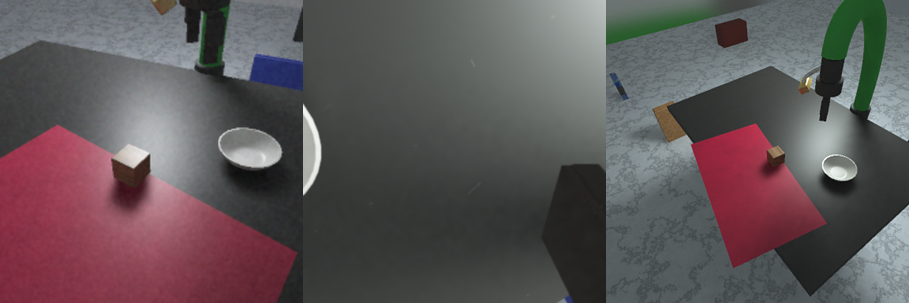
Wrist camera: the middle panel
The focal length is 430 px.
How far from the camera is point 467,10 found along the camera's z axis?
0.893 ft

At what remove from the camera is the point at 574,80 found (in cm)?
31.2

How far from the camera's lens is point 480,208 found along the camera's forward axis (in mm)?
363

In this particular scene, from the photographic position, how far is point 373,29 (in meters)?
0.267

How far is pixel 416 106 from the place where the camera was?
302 mm

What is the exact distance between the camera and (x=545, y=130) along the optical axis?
1.086ft

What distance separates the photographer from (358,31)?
266mm

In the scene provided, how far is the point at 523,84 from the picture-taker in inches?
12.09

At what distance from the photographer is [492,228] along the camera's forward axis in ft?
1.238
